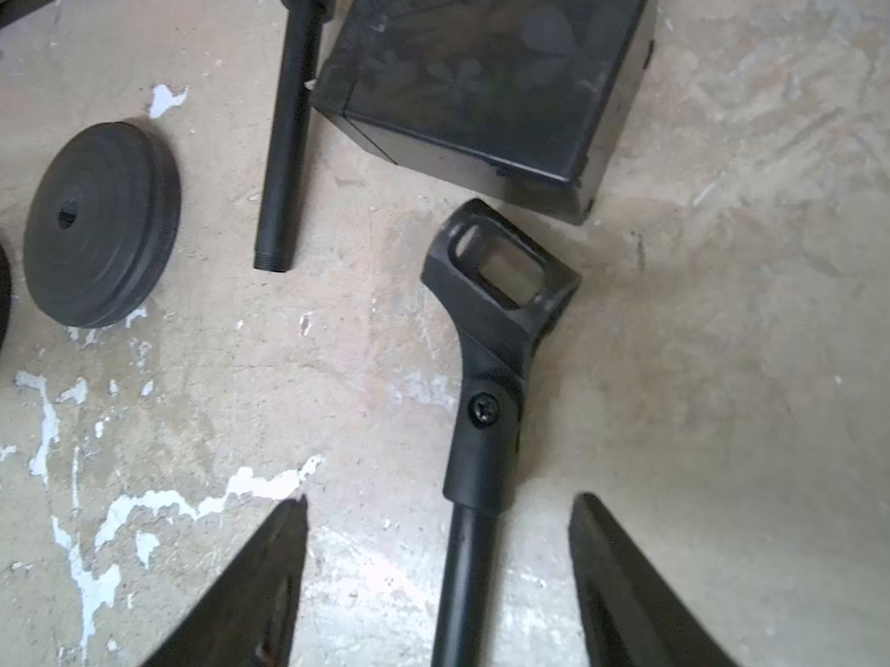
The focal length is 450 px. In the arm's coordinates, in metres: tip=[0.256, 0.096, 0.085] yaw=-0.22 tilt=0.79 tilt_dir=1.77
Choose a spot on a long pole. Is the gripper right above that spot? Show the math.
Long pole: pixel (479, 423)
Where the gripper would land: (499, 480)
Error right in the image ≈ -0.006 m
Error up in the image ≈ 0.016 m
Image right, in the arm's axes = (cos(yaw), sin(yaw)) = (cos(-0.22), sin(-0.22)) = (0.976, -0.218)
Image up, in the arm's axes = (-sin(yaw), cos(yaw)) = (0.218, 0.976)
Move = error right × image right + error up × image up = -0.006 × (0.976, -0.218) + 0.016 × (0.218, 0.976) = (-0.002, 0.017) m
Target = tip + move = (0.256, 0.096) + (-0.002, 0.017) = (0.254, 0.113) m
Length of the move = √((-0.002)² + 0.017²) = 0.017 m
Lined up (within 0.02 m)? 0.017 < 0.02, so yes
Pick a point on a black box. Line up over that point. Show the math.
Black box: pixel (489, 60)
Where the gripper would land: (499, 480)
Error right in the image ≈ 0.008 m (measured parallel to the ground, though from here the point appears left of the landing spot)
Error up in the image ≈ 0.119 m
Image right, in the arm's axes = (cos(yaw), sin(yaw)) = (cos(-0.22), sin(-0.22)) = (0.976, -0.218)
Image up, in the arm's axes = (-sin(yaw), cos(yaw)) = (0.218, 0.976)
Move = error right × image right + error up × image up = 0.008 × (0.976, -0.218) + 0.119 × (0.218, 0.976) = (0.034, 0.114) m
Target = tip + move = (0.256, 0.096) + (0.034, 0.114) = (0.290, 0.210) m
Length of the move = √(0.034² + 0.114²) = 0.119 m
Lined up before the move (within 0.02 m)? 0.119 ≥ 0.02, so no
